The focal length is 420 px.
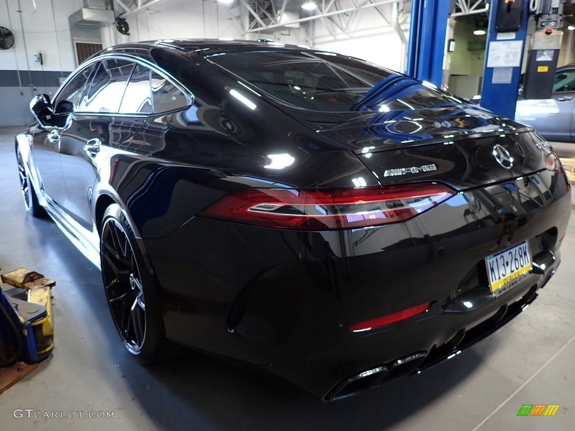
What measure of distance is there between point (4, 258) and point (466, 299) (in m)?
2.82

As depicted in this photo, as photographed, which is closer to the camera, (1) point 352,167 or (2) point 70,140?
(1) point 352,167

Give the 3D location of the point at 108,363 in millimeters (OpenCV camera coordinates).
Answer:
(-726, 599, 1705)

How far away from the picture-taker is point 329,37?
1738 cm

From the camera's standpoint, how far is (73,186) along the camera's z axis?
2.17 meters

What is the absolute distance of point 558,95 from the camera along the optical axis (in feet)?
20.9

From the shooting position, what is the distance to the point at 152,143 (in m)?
1.46

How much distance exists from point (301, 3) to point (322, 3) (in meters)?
0.78

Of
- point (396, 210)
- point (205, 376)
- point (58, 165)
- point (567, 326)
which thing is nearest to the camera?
point (396, 210)

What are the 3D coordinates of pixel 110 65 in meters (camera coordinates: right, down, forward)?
(-0.89, -0.76, 2.13)

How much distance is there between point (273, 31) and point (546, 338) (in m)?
17.5

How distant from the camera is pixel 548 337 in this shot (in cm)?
187

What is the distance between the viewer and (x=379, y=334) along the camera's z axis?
3.56 feet

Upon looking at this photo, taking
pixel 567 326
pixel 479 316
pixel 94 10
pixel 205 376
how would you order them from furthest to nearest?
1. pixel 94 10
2. pixel 567 326
3. pixel 205 376
4. pixel 479 316

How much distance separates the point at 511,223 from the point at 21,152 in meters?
3.60

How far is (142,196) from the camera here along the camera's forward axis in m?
1.40

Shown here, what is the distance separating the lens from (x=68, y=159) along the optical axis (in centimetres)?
218

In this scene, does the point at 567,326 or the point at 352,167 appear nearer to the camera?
the point at 352,167

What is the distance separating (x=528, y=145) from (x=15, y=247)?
10.3 ft

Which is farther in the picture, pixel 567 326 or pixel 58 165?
pixel 58 165

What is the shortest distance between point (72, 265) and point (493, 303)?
238 centimetres

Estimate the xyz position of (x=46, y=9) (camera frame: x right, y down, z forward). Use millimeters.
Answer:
(-7257, -6207, 12703)

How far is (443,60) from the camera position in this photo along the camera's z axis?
4.34m
